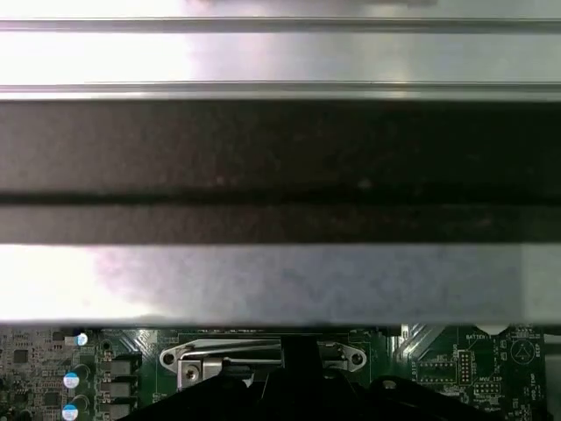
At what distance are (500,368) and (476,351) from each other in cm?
1.5

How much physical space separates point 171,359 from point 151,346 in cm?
1.2

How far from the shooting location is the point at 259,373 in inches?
6.65

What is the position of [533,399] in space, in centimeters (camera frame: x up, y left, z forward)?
(-9.3, -12.8, 17.3)

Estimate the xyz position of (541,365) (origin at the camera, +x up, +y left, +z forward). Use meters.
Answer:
(-0.077, -0.133, 0.175)

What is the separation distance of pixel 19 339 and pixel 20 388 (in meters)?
0.024

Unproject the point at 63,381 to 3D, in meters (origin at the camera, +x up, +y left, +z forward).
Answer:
(-0.084, 0.108, 0.172)

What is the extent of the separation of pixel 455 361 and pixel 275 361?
0.091 metres

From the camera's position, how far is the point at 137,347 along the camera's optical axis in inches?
6.82

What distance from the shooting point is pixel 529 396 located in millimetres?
173

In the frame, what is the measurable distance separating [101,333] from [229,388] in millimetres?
104

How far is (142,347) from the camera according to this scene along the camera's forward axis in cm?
17.3

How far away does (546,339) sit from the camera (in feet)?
0.576

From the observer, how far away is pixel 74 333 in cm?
17.0

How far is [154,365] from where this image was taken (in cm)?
17.3

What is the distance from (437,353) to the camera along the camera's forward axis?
174mm

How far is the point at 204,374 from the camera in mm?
166

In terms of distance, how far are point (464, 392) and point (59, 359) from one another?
0.671 feet
